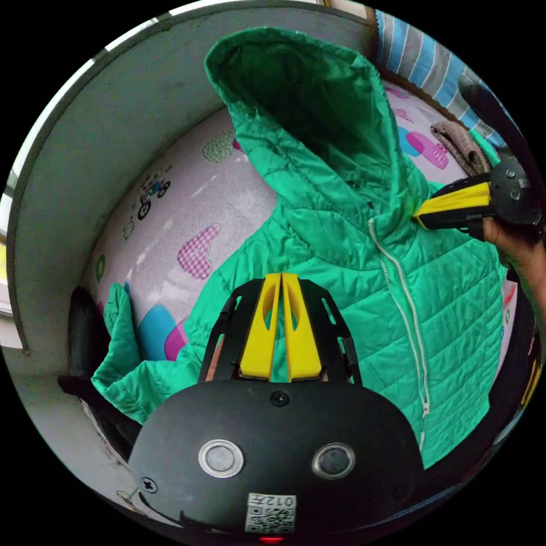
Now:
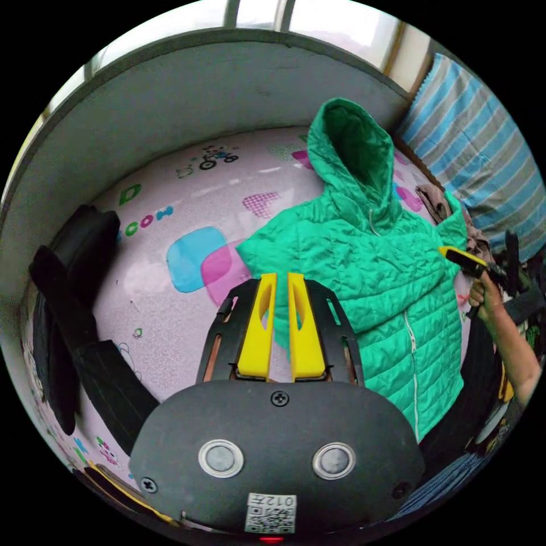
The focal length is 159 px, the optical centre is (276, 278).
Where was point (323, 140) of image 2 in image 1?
[243, 114]
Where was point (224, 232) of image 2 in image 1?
[170, 310]
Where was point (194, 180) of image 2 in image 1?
[136, 238]
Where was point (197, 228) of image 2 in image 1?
[149, 309]
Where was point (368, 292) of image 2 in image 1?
hidden
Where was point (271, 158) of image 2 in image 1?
[207, 164]
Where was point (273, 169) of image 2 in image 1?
[208, 182]
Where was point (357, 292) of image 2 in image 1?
hidden
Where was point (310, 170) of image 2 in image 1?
hidden
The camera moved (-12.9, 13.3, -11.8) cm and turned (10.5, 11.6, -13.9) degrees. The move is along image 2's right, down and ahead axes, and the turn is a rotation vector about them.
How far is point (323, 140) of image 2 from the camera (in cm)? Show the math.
Same point in image 1: (243, 114)
Lens distortion: too large to triangulate
Depth by eye: about 26.7 cm
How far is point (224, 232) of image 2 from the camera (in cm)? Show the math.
Same point in image 1: (170, 310)
Lens distortion: too large to triangulate
Depth by eye: about 29.5 cm
